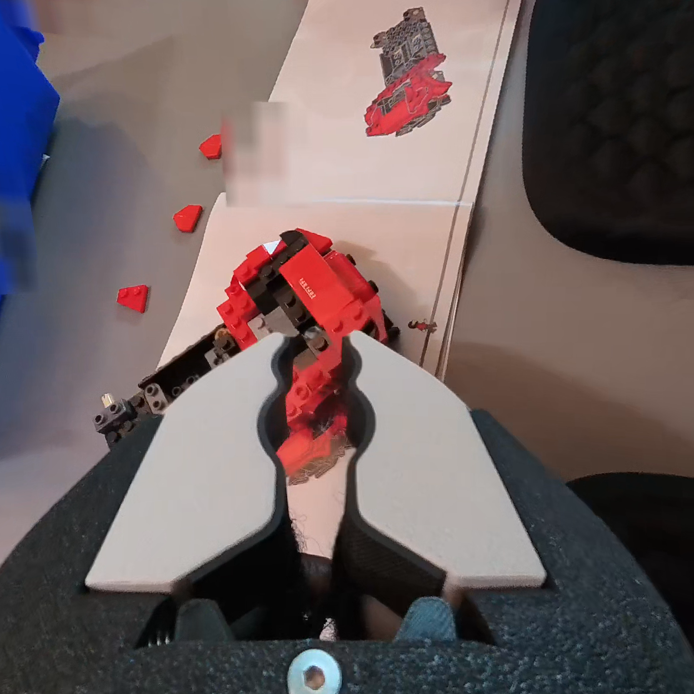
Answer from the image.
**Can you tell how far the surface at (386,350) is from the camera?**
Depth: 0.117 metres.

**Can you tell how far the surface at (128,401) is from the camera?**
Depth: 0.192 metres.

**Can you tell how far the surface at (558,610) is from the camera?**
Depth: 0.060 metres.

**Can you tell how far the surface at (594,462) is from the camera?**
Depth: 0.153 metres.

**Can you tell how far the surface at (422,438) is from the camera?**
Depth: 0.088 metres.

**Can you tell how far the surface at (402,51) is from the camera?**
Depth: 0.256 metres.

